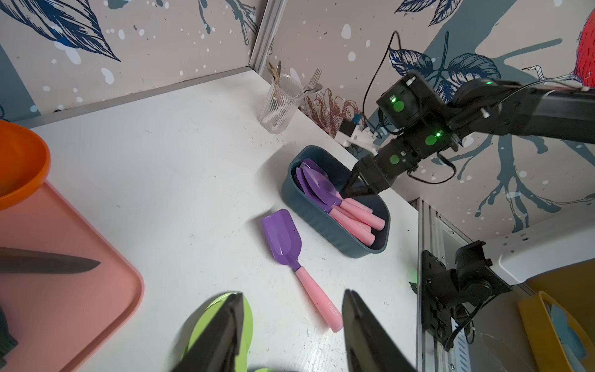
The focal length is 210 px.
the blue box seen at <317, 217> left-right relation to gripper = right
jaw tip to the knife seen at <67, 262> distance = 30 centimeters
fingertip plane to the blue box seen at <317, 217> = 27 centimeters
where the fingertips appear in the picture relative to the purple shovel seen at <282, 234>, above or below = below
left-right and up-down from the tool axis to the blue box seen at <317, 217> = right: 5 centimeters and down: 15 centimeters
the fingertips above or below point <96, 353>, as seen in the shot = above
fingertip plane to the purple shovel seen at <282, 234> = 23 centimeters
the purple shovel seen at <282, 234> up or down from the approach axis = down
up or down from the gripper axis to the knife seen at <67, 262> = down
